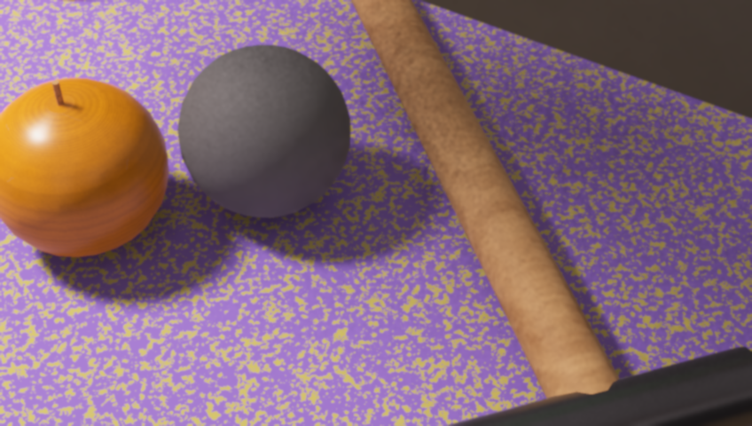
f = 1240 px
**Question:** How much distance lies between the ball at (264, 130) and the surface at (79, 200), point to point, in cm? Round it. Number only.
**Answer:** 7

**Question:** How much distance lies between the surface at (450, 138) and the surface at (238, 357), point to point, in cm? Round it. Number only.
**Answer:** 12

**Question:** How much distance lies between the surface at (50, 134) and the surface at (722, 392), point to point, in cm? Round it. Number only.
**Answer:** 25

